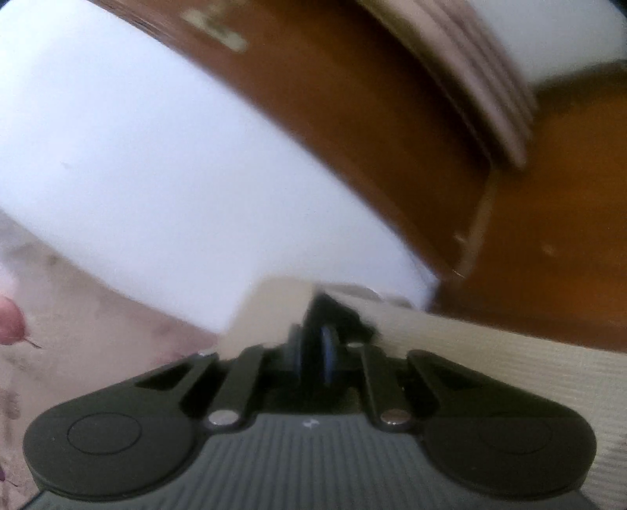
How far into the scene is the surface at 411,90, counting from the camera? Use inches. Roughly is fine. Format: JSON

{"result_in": 28}

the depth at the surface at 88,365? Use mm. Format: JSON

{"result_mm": 372}

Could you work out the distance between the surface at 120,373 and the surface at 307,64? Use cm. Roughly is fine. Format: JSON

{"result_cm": 75}

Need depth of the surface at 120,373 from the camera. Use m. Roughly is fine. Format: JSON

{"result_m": 0.41}

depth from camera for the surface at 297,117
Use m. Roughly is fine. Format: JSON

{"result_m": 0.57}

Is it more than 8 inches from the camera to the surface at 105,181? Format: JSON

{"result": true}

